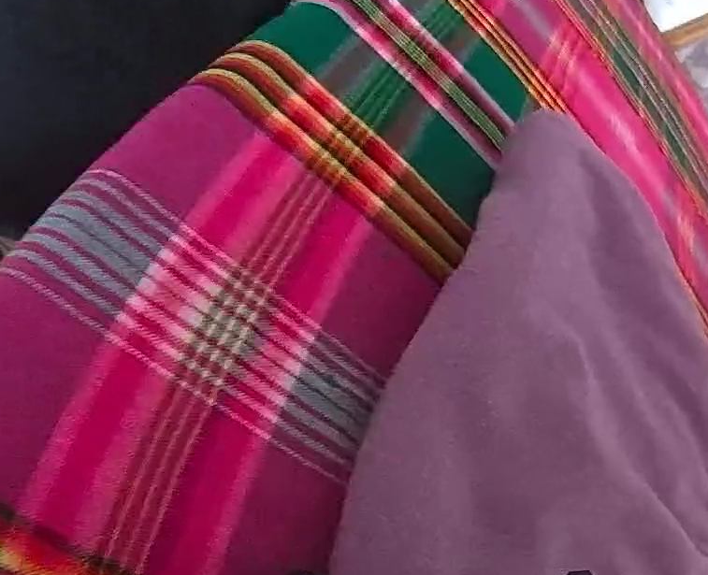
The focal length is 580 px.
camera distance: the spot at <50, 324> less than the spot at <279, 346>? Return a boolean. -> True
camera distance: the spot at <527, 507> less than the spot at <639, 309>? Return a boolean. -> True
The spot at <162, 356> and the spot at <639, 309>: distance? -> It comes to 15.2 cm.
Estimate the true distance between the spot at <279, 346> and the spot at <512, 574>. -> approx 7.9 cm
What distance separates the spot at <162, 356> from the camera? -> The camera is 11.8 cm from the spot at <162, 356>.
